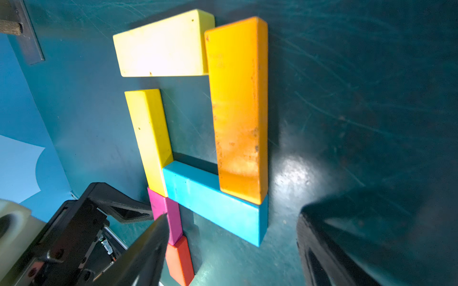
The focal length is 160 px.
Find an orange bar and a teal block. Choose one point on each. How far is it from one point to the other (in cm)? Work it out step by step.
Orange bar: pixel (236, 42), depth ≈ 7.3 cm
Teal block: pixel (191, 185), depth ≈ 12.1 cm
Difference in the image plane ≈ 8.1 cm
Depth difference = 12.1 - 7.3 = 4.8 cm
Straight-line distance = sqrt(difference in the image plane^2 + depth difference^2) = sqrt(8.1^2 + 4.8^2) = 9.4 cm
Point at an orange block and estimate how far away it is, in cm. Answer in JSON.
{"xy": [180, 268], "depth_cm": 18.0}
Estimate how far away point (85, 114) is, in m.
0.24
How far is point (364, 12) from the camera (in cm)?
5.8
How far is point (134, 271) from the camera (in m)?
0.06
